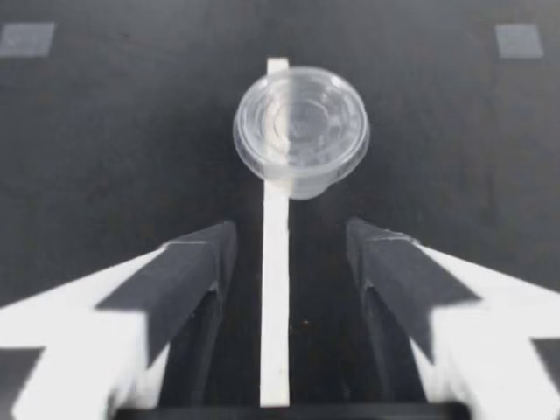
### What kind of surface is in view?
It is a flat, dark, nearly black surface marked with pieces of light tape.

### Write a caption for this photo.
A clear lidded cup sits over a white line, just ahead of a gripper's two fingers.

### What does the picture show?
A small clear plastic container with a round lid sits on a dark surface across a long white strip, with black and white gripper fingers in the foreground.

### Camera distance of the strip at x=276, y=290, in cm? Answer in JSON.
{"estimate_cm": 19.1}

